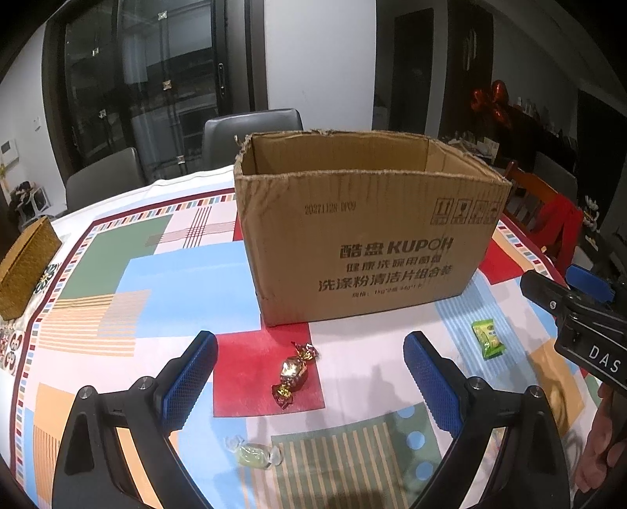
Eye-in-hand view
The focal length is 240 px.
**Question:** Is the point at [469, 146] nearer to the point the photo was taken from than the point at [399, 223]? Return a boolean.
**Answer:** False

**Question:** The point at [378, 466] is how far from the camera in inches? Use a full sentence.
**Answer:** Relative to the camera, the point at [378, 466] sits at a depth of 5.3 in.

**Question:** So how far away from us is the point at [507, 298] in this picture in inches? Use a full sentence.
**Answer:** The camera sees the point at [507, 298] at a depth of 9.7 in.

**Question:** What's the range from the camera to the point at [245, 344] in inches? Use a full sentence.
**Answer:** Judging by eye, the point at [245, 344] is 8.6 in from the camera.

